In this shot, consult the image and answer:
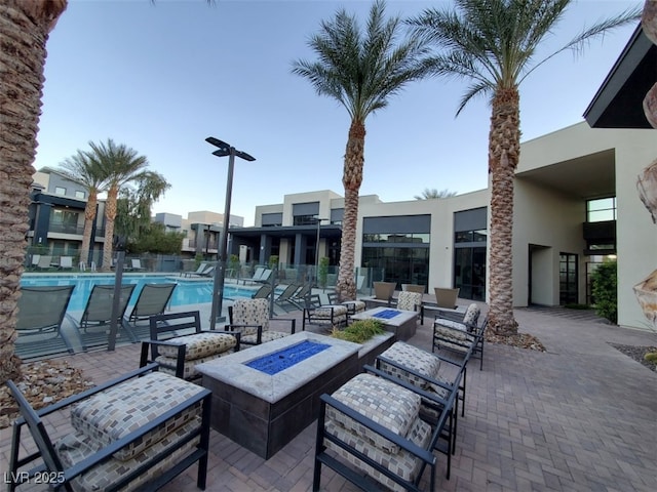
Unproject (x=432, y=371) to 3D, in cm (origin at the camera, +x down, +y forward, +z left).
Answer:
(138, 304, -114)

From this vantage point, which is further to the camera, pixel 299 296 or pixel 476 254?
pixel 476 254

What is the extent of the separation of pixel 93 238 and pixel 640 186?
118ft

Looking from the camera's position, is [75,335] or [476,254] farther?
[476,254]

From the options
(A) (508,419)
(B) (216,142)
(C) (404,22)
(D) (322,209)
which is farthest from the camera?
(D) (322,209)

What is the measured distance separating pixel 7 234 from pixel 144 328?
3.26 metres

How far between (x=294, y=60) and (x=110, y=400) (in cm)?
1070

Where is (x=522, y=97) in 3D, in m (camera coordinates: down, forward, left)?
(-4.10, 7.66, -5.35)

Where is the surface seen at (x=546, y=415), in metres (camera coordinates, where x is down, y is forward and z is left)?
(2.13, 3.47, -2.73)

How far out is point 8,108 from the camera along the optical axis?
116 inches

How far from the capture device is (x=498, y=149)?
24.6ft

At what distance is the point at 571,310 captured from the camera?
14031mm

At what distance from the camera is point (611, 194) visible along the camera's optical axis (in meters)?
15.3

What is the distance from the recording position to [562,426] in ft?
10.6

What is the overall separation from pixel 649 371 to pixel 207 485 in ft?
25.6

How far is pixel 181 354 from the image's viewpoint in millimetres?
3002

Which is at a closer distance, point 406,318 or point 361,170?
point 406,318

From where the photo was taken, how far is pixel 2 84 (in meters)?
2.91

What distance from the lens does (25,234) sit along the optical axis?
127 inches

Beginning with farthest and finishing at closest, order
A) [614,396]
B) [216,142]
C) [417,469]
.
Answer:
[216,142], [614,396], [417,469]

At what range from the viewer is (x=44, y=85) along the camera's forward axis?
3326 mm

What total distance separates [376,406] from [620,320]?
12858 millimetres

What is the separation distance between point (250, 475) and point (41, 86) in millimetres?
4761
